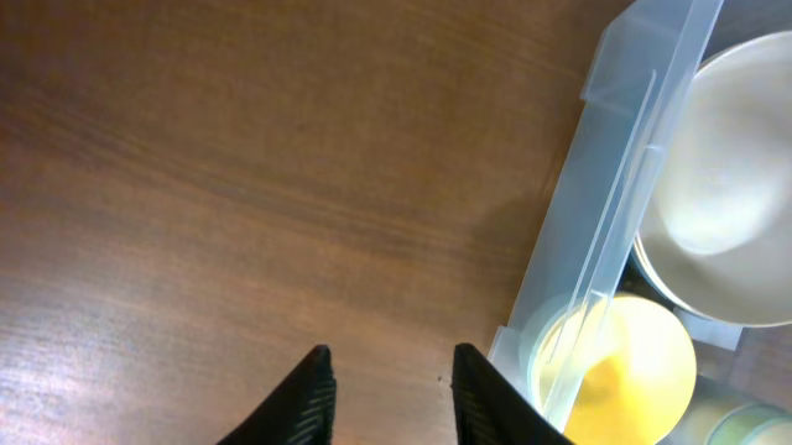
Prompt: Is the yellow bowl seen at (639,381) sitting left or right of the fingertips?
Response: Right.

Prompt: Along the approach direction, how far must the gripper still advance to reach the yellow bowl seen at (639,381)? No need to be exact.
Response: About 6 inches.

